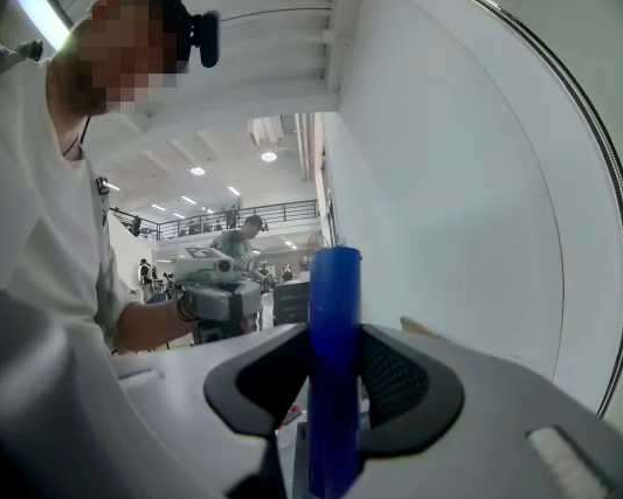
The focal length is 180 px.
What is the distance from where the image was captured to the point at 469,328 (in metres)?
0.338

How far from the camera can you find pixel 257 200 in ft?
23.703

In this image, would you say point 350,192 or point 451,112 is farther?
point 350,192

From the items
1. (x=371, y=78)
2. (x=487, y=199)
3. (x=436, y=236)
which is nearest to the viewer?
(x=487, y=199)

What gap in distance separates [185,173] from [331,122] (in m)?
6.998

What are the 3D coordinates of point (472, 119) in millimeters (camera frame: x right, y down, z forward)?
(351, -290, 235)

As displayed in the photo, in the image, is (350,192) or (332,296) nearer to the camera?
(332,296)

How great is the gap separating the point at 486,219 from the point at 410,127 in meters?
0.422

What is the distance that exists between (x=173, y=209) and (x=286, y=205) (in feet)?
16.011

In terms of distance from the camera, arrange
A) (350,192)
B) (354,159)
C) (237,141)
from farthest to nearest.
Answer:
(237,141), (350,192), (354,159)

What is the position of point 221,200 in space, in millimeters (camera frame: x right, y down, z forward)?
(-3800, -1999, 6956)

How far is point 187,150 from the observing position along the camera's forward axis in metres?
5.236

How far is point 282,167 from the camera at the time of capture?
23.186 feet

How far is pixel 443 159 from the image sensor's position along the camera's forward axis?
14.52 inches

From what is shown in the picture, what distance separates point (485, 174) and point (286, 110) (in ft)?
5.695

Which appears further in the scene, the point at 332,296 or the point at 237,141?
the point at 237,141

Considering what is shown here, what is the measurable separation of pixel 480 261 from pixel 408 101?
1.905 ft

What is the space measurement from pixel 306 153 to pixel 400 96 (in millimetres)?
6116

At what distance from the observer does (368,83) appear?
70.1 centimetres

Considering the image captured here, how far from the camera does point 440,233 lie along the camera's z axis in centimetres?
44.4

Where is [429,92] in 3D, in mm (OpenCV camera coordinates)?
(333, -463, 335)

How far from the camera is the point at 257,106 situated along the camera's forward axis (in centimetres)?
131.0

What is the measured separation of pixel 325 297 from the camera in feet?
0.314
